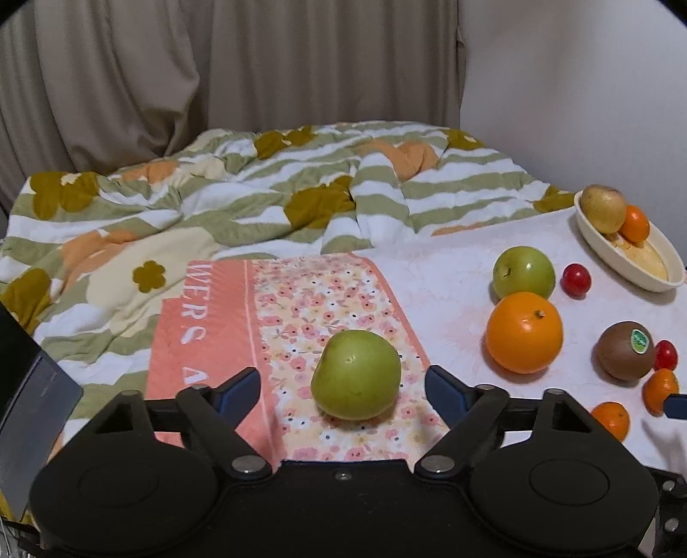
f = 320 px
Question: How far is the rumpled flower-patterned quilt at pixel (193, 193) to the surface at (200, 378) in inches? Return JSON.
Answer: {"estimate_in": 26.1}

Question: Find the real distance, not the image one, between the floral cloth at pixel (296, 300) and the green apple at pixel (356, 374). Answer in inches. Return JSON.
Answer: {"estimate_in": 4.3}

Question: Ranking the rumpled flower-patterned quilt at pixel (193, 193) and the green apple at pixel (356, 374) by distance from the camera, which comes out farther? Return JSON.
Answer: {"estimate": "rumpled flower-patterned quilt"}

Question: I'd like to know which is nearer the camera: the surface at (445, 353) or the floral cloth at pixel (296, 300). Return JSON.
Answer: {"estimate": "surface at (445, 353)"}

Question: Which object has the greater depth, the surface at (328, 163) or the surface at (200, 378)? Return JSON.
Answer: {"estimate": "surface at (328, 163)"}

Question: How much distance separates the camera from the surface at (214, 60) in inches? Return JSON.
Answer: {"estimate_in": 33.4}

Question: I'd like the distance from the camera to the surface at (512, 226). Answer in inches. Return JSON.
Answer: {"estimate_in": 13.7}

